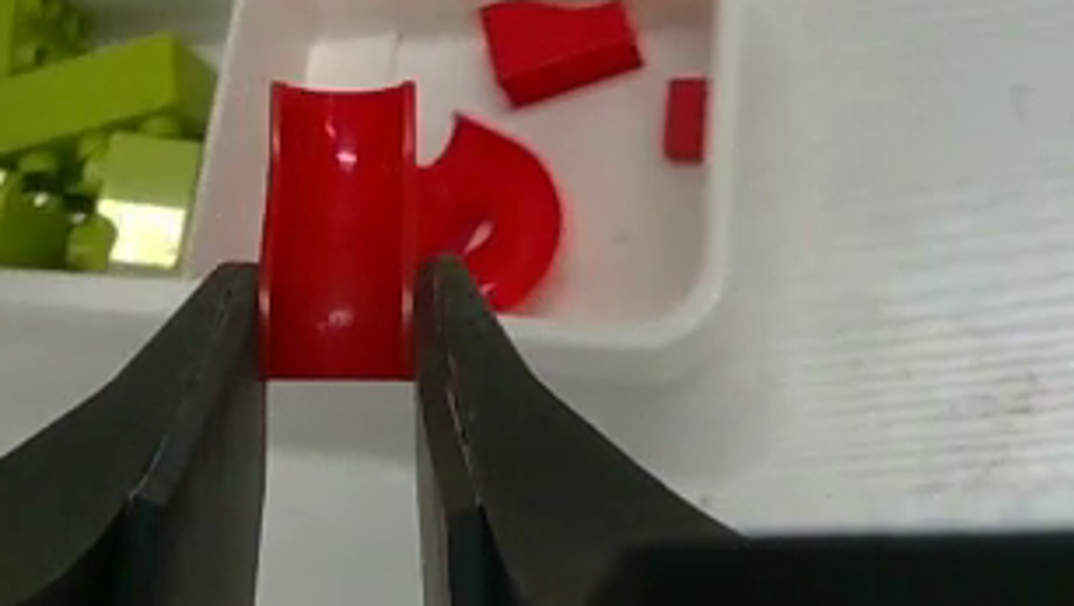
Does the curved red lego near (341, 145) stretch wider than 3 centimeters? No.
